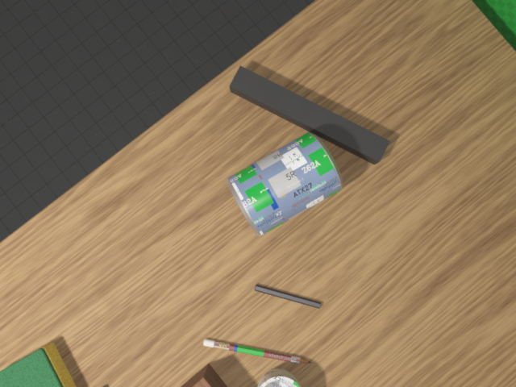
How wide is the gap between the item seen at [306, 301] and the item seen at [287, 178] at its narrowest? Roughly 0.062 meters.
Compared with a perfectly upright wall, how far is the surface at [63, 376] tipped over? Roughly 1°.
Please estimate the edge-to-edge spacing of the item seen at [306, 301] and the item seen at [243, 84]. Roughly 0.174 meters.
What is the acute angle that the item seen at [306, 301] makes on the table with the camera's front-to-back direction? Roughly 75°.
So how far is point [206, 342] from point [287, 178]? Roughly 0.212 meters.
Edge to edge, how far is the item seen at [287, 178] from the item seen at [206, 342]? Roughly 0.131 meters.
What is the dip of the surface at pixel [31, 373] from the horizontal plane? Roughly 0°.
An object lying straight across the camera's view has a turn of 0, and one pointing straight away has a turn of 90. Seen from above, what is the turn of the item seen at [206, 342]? Roughly 11°.
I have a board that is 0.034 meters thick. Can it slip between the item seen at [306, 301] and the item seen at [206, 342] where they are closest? Yes.
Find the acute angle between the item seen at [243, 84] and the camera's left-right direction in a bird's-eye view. Roughly 27°.
